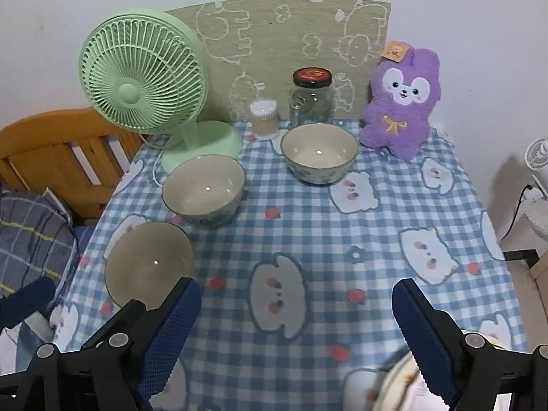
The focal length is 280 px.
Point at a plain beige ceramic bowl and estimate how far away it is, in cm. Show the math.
Location: (320, 153)
Opposite edges: (283, 154), (357, 154)
Size in pixels = 357 - 283 = 74 px
Physical size ≈ 12.0 cm
Depth = focal length × physical size / size in pixels = 280 × 12.0 / 74 = 45.4 cm
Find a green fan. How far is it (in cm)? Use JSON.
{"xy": [143, 74], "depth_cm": 30.0}
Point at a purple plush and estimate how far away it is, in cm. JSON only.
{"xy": [406, 91], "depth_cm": 45.5}
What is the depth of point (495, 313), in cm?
31.1
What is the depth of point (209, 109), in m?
0.595
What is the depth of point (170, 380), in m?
0.272
